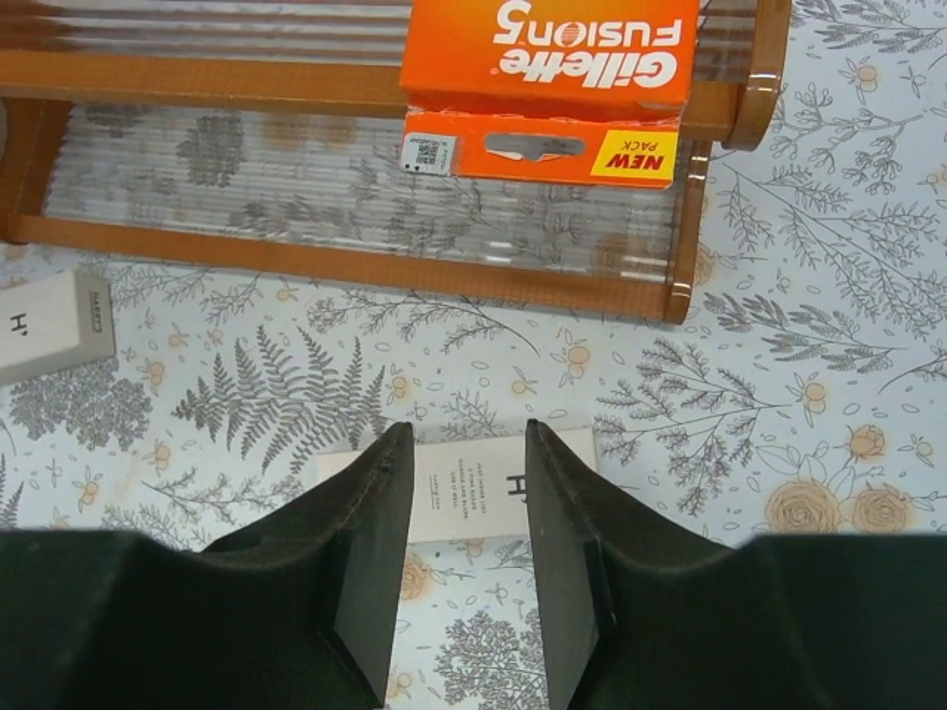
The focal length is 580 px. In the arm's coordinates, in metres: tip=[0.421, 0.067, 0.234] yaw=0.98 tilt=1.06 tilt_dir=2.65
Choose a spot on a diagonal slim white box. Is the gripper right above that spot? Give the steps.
Diagonal slim white box: pixel (468, 481)
Spot straight below the gripper: (534, 453)
Offset right in the picture: about -0.035 m
Offset up in the picture: about -0.016 m
Picture right, in the arm's axes = (cos(yaw), sin(yaw)) = (cos(0.98), sin(0.98)) = (0.557, 0.830)
Picture up, in the arm's axes = (-sin(yaw), cos(yaw)) = (-0.830, 0.557)
Move = offset right * picture right + offset up * picture up = -0.035 * (0.557, 0.830) + (-0.016) * (-0.830, 0.557) = (-0.006, -0.038) m
Goal = tip + move = (0.421, 0.067) + (-0.006, -0.038) = (0.415, 0.029) m
Length of the move = sqrt((-0.006)^2 + (-0.038)^2) = 0.038 m
Lined up (within 0.02 m)? 0.038 >= 0.02, so no
